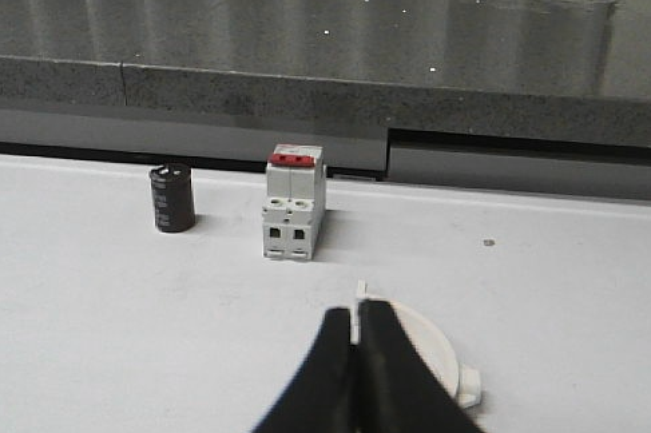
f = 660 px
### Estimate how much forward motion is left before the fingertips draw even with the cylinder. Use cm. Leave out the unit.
36.2

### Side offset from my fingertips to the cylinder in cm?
left 14.4

